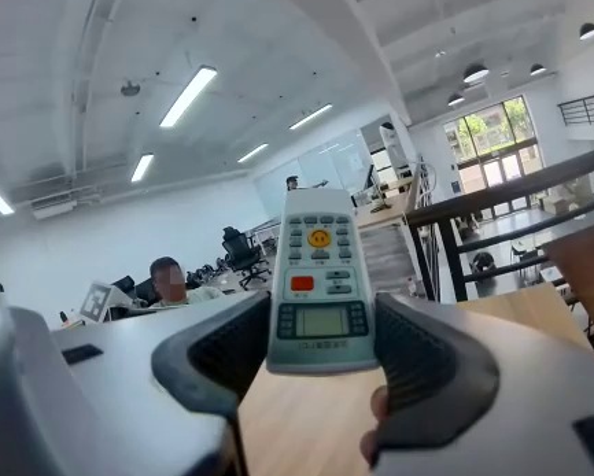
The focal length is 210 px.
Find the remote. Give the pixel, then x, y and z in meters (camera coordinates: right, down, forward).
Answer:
(321, 276), at (0.013, 0.021, 0.113)

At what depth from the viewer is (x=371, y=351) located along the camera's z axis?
0.092 meters

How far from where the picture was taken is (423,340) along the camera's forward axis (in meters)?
0.066

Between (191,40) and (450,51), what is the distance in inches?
215.82

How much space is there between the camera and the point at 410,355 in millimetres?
73

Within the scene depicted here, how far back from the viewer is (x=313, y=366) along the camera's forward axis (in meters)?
0.091

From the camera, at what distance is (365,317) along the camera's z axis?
0.100 meters

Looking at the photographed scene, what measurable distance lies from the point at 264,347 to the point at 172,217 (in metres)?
6.230

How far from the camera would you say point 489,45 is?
2325mm

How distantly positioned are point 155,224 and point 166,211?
1.481 feet

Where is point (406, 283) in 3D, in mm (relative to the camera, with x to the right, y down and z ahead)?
(1147, 520, 2037)

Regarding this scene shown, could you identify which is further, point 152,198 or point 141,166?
point 152,198

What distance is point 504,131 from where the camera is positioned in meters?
3.889

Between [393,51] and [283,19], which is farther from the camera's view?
[393,51]

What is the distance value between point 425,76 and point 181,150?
24.028ft

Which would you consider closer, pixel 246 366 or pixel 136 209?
pixel 246 366

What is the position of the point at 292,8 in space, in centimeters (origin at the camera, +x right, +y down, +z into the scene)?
(-17.3, -302.9, 175.0)

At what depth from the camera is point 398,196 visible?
2330 mm
